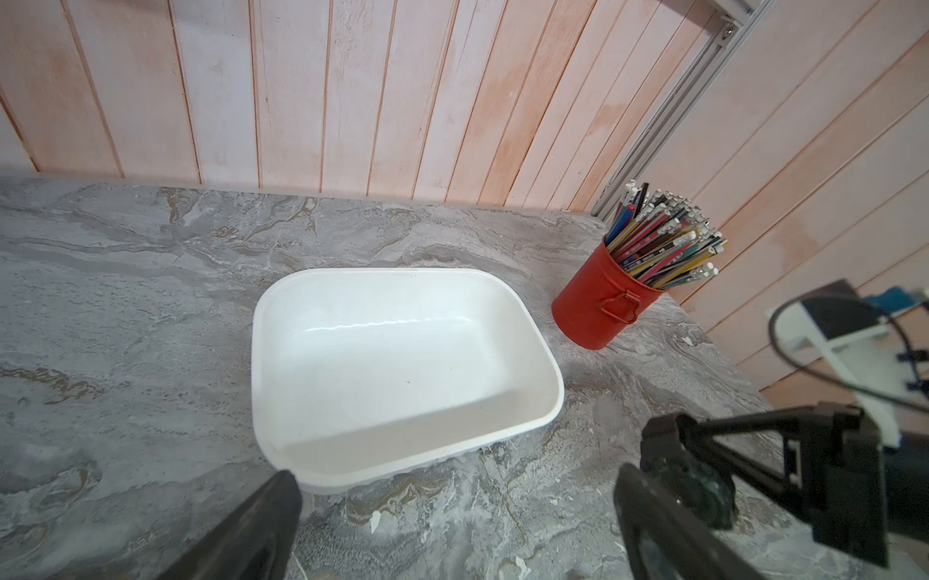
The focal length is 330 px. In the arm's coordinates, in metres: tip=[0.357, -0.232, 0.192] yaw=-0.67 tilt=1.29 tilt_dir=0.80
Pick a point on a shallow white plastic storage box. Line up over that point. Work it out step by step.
Shallow white plastic storage box: at (404, 369)
Where the gripper would land: (366, 578)
Gap right in the picture: about 0.005 m
Gap up in the picture: about 0.145 m
Picture right, in the arm's axes = (cos(yaw), sin(yaw)) = (cos(-0.67), sin(-0.67)) = (0.784, -0.621)
Picture up, in the arm's axes = (-sin(yaw), cos(yaw)) = (0.621, 0.784)
Move = gap right * picture right + gap up * picture up = 0.005 * (0.784, -0.621) + 0.145 * (0.621, 0.784) = (0.094, 0.111) m
Goal = tip + move = (0.357, -0.232) + (0.094, 0.111) = (0.451, -0.121) m
Distance to move = sqrt(0.094^2 + 0.111^2) = 0.145 m
Lined up already (within 0.02 m)? 0.145 >= 0.02, so no
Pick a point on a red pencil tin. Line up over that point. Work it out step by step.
Red pencil tin: at (605, 298)
Where the gripper would land: (366, 578)
Gap right in the picture: about 0.215 m
Gap up in the picture: about 0.236 m
Picture right, in the arm's axes = (cos(yaw), sin(yaw)) = (cos(-0.67), sin(-0.67)) = (0.784, -0.621)
Picture up, in the arm's axes = (-sin(yaw), cos(yaw)) = (0.621, 0.784)
Move = gap right * picture right + gap up * picture up = 0.215 * (0.784, -0.621) + 0.236 * (0.621, 0.784) = (0.315, 0.052) m
Goal = tip + move = (0.357, -0.232) + (0.315, 0.052) = (0.672, -0.180) m
Distance to move = sqrt(0.315^2 + 0.052^2) = 0.319 m
Lined up already (within 0.02 m)? 0.319 >= 0.02, so no
